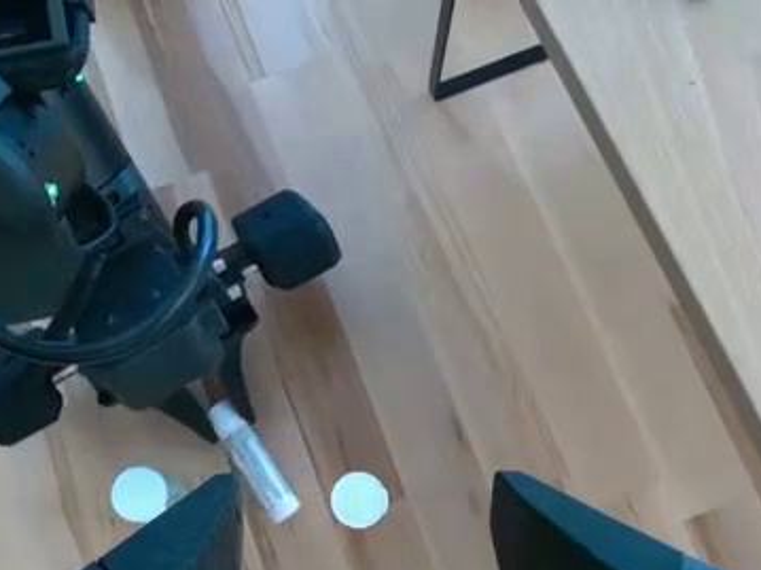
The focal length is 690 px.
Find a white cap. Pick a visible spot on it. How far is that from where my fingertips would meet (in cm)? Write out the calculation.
Where the fingertips would meet: pixel (380, 501), depth ≈ 10.9 cm
White cap: pixel (357, 490), depth ≈ 32.5 cm
Forward = object depth − fingertip depth = 32.5 − 10.9 = 21.6 cm
Right of the fingertips ≈ 1.0 cm
Down from the fingertips ≈ 3.2 cm
Distance = √(forward² + right² + down²) = √(21.6² + 1.0² + 3.2²) = 21.9 cm
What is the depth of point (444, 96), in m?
0.43
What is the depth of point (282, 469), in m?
0.39
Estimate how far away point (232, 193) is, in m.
0.42
